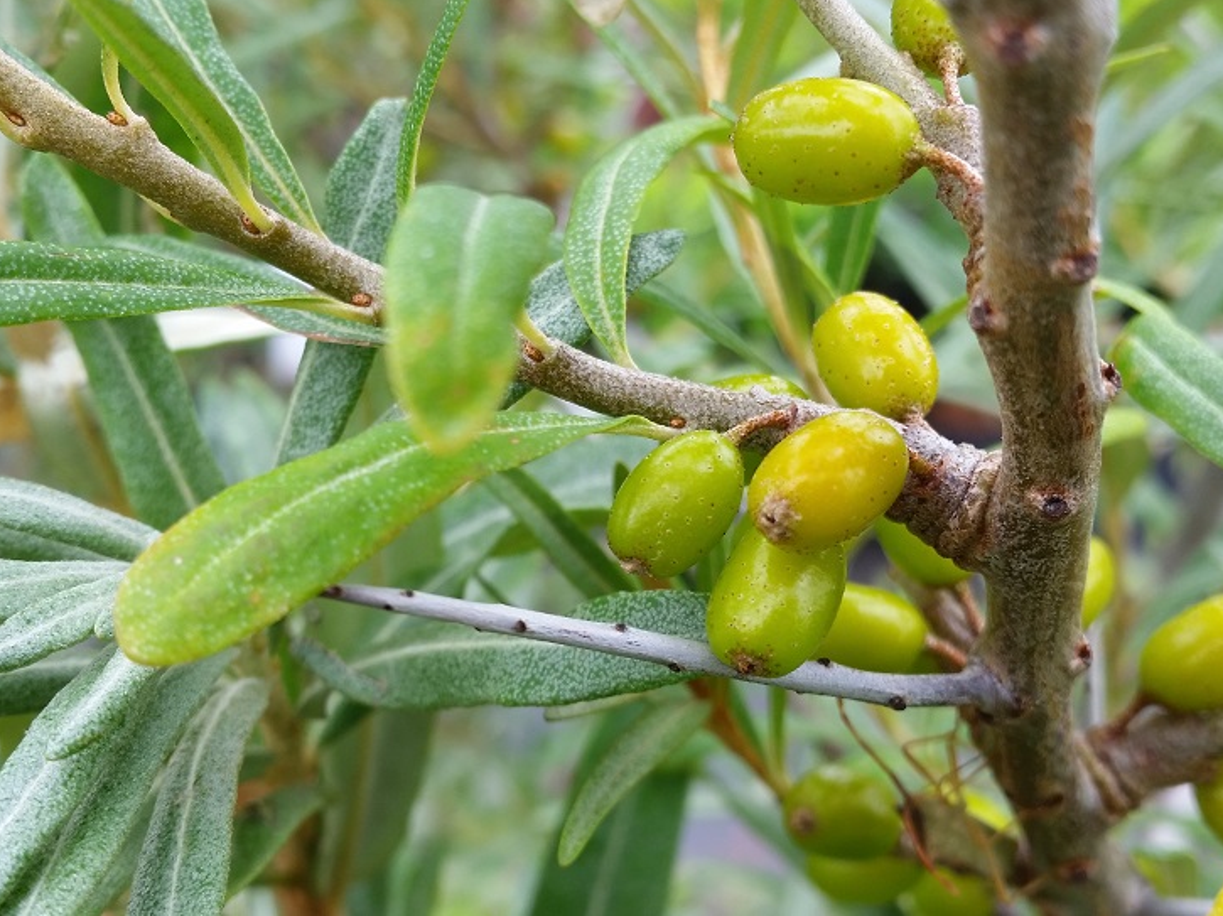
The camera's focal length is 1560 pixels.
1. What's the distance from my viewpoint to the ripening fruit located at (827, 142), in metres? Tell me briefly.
Looks like 0.075 m.
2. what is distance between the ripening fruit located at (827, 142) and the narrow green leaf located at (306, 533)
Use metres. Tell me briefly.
Roughly 0.031 m in a straight line.
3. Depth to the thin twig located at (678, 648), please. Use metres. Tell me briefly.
The camera is 0.080 m from the thin twig located at (678, 648).
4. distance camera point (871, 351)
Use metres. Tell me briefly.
About 0.081 m.
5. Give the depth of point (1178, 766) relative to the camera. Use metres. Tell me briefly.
Estimated at 0.100 m.
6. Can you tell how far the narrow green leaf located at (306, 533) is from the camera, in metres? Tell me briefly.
Looks like 0.066 m.
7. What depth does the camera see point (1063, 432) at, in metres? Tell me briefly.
Depth: 0.071 m.
